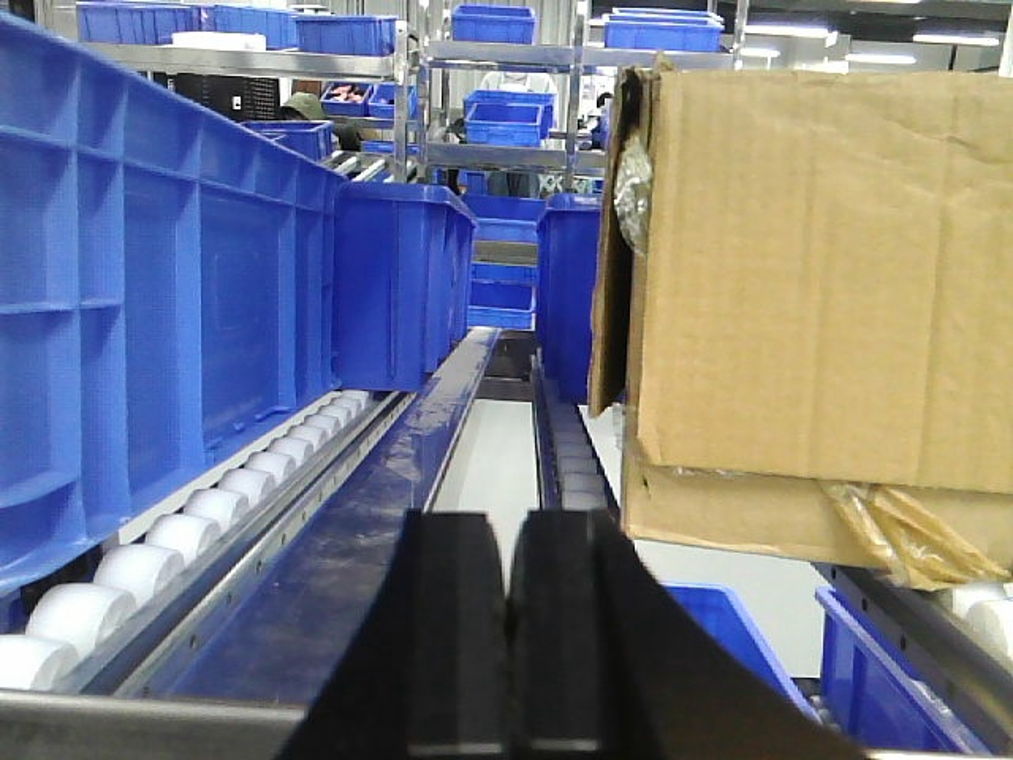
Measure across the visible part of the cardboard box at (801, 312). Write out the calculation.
Actual size ≈ 19.0 cm
Endpoints: (801, 73), (801, 558)
Size in the image = 558 - 73 = 485 px
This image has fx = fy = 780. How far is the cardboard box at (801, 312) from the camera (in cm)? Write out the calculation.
Distance = focal length * actual size / size in the image = 780 * 19.0 / 485 = 30.6 cm
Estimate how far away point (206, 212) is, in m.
0.369
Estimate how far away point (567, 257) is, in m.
0.708
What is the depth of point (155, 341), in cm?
33.1
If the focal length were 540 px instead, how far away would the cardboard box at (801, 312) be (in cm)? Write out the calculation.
Distance = focal length * actual size / size in the image = 540 * 19.0 / 485 = 21.2 cm
